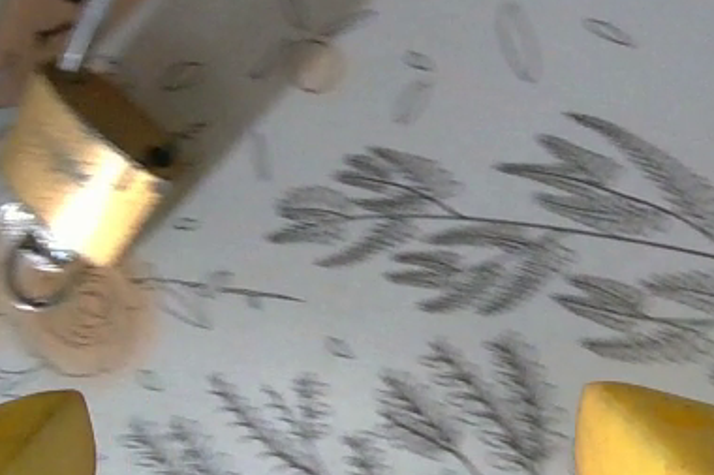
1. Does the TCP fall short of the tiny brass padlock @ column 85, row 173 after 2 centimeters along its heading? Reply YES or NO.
YES
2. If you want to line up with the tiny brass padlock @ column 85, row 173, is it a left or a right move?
Left
